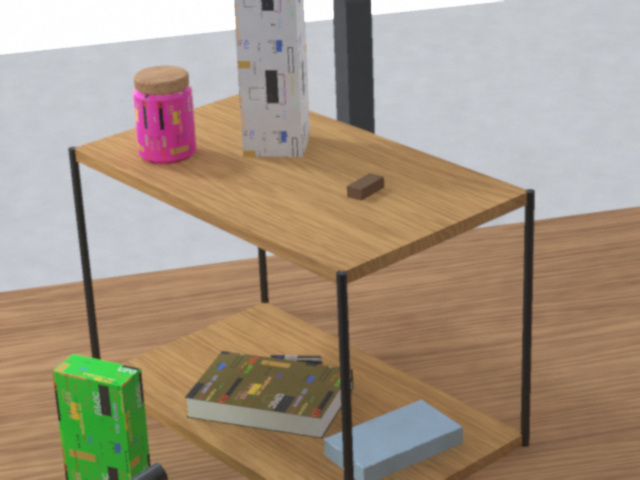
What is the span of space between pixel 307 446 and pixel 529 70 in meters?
3.880

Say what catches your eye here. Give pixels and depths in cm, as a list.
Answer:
- block [365,186]: 170.2 cm
- book [268,394]: 188.7 cm

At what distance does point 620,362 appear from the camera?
79.15 inches

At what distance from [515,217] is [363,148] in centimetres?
264.6

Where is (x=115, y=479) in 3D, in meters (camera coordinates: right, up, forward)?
(-0.224, -0.263, 1.732)

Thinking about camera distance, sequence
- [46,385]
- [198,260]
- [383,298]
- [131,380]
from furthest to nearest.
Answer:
1. [198,260]
2. [383,298]
3. [46,385]
4. [131,380]

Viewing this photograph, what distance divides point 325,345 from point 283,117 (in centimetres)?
37.5

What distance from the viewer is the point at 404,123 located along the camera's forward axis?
16.824 ft

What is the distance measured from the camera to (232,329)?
6.882 ft

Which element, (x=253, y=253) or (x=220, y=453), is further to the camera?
(x=253, y=253)

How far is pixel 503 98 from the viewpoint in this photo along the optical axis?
530.3 cm

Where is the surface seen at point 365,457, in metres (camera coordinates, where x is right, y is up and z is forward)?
(0.051, -0.243, 1.765)

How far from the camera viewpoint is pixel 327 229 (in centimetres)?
163.9

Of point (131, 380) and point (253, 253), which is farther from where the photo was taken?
point (253, 253)

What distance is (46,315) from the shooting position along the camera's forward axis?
2.187m

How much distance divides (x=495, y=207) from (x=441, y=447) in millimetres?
305

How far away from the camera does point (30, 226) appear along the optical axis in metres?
4.506

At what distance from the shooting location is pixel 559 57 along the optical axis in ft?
18.571
